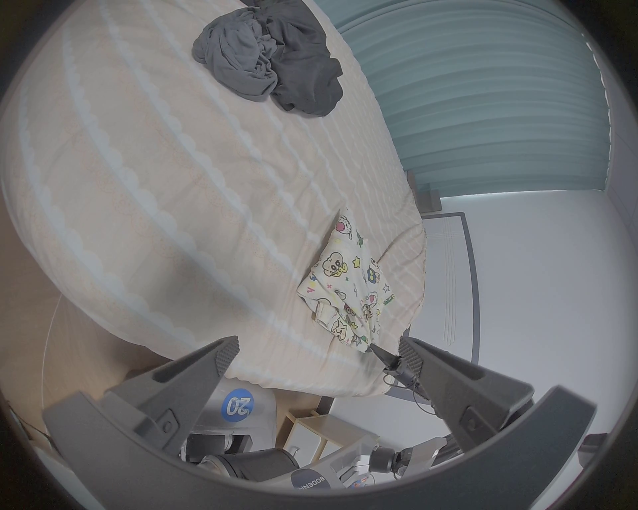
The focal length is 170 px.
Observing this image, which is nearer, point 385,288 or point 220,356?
point 220,356

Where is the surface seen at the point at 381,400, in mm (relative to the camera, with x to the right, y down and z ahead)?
(357, 826, 760)

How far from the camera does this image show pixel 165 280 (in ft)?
0.43

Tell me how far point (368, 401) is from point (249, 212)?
1141 mm

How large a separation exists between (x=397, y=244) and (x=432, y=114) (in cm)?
123.5

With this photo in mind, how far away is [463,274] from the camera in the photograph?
3.134ft

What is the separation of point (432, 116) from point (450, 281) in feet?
4.24

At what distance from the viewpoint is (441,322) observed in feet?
2.84

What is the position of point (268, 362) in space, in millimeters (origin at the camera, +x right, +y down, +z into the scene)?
(-74, 159, 225)

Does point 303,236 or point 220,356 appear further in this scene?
point 303,236

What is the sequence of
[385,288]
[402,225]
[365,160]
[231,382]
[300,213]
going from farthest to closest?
[402,225] → [365,160] → [385,288] → [231,382] → [300,213]

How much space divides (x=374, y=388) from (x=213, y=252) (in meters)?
0.76

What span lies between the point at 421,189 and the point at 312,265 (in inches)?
71.35

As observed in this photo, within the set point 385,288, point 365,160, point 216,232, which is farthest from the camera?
point 365,160

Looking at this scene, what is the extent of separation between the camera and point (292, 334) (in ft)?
0.85

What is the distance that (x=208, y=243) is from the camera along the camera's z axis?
0.17 meters

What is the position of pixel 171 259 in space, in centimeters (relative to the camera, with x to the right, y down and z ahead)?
(-14.4, 0.4, 13.9)

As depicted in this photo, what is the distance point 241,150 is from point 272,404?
62.4 cm

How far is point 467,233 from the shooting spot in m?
1.11

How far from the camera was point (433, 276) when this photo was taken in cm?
107.7

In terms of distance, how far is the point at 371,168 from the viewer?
0.59 meters

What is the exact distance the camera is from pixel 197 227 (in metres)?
0.16

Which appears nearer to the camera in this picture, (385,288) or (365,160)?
(385,288)
